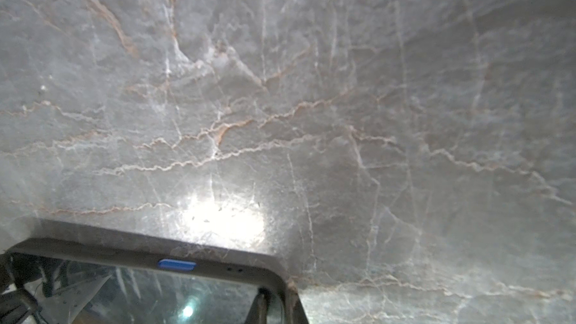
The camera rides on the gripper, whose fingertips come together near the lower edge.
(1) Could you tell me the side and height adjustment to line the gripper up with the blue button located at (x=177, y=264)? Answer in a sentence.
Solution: The offset is 4.5 centimetres to the left and 0.7 centimetres up.
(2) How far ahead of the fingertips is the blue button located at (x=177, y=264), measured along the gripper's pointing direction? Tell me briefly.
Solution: Around 1.5 centimetres forward.
